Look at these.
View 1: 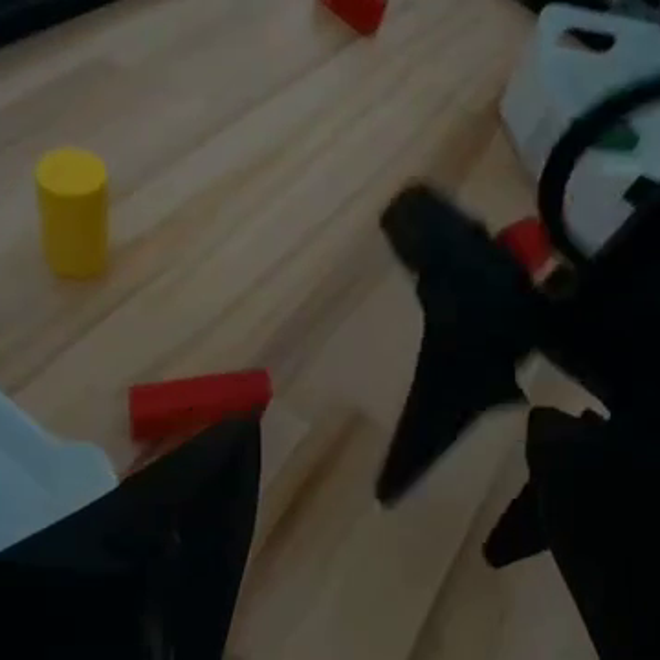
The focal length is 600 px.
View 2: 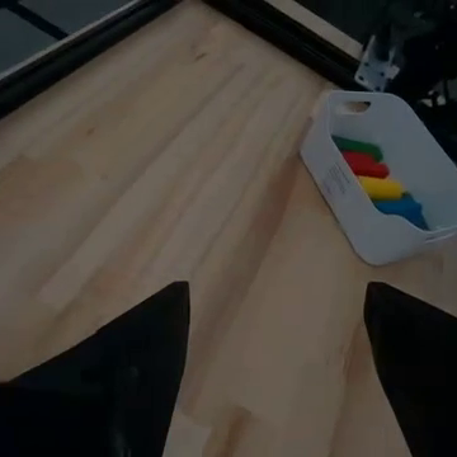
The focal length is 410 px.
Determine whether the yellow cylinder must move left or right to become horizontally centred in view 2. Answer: left
